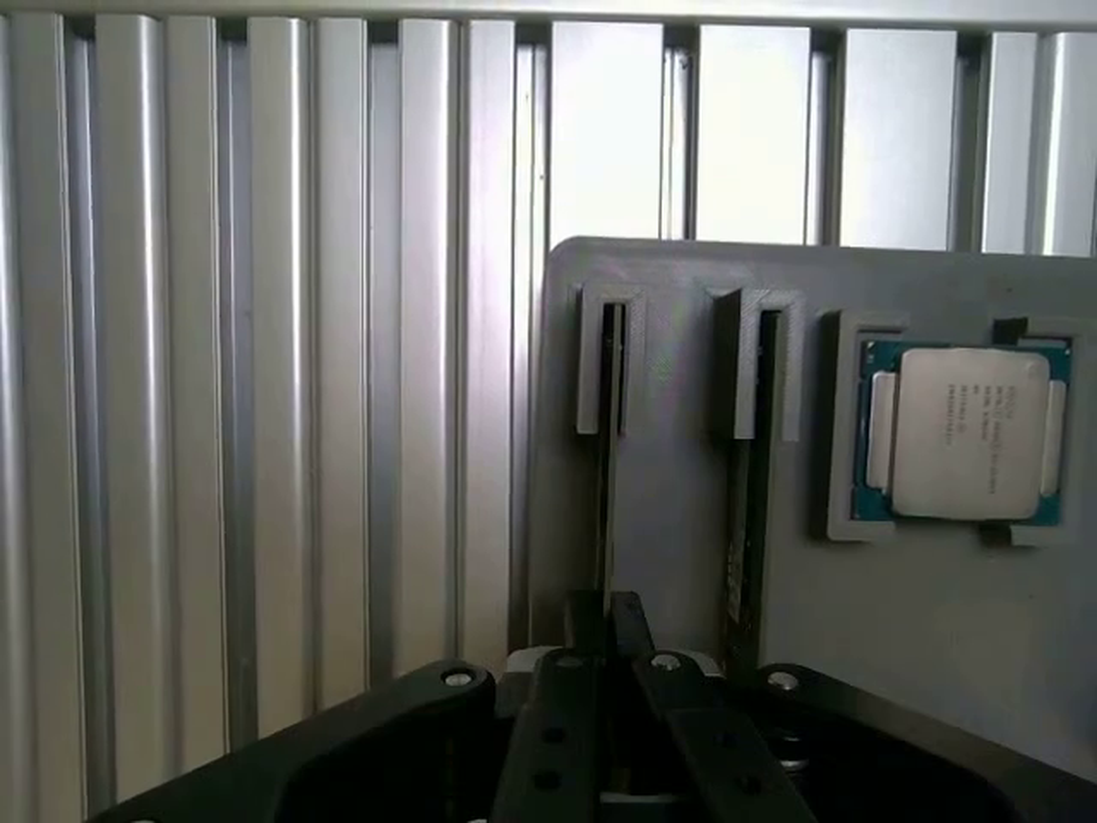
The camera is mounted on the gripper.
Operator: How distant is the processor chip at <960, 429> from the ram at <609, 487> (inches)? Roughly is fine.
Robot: 3 inches
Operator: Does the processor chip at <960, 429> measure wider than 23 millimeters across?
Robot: yes
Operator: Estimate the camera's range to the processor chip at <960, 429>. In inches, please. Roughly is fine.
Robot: 6 inches
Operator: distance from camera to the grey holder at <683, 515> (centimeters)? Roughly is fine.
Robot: 18 centimeters
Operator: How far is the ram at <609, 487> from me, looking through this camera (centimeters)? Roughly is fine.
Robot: 16 centimeters
